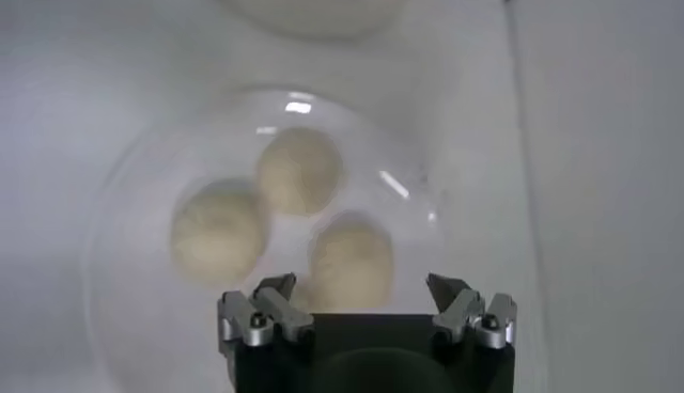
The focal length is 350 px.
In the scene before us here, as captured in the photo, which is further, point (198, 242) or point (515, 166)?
point (515, 166)

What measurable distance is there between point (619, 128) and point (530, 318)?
0.22 meters

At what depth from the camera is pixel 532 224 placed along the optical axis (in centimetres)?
38.9

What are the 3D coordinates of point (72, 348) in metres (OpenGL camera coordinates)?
(-0.218, -0.120, -0.276)

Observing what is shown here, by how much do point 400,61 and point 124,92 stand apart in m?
0.27

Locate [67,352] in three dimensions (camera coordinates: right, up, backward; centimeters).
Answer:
(-22.0, -12.3, -27.5)

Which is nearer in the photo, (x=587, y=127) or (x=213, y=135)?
(x=213, y=135)

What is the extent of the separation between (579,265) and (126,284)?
447 mm

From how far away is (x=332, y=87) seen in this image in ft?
1.17

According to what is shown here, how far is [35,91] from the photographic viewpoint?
0.979 ft

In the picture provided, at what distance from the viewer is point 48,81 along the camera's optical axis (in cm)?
30.2

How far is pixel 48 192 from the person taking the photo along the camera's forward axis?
289 mm

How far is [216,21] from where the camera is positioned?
0.34 metres

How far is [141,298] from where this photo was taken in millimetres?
290

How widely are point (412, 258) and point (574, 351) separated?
218 mm

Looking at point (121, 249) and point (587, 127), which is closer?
point (121, 249)

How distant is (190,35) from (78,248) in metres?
0.21

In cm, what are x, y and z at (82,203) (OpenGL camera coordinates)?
(-22.2, -0.5, -29.3)

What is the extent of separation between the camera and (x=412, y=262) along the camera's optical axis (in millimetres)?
339

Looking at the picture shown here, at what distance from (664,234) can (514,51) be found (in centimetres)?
24.9

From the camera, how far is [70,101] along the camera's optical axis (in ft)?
0.99
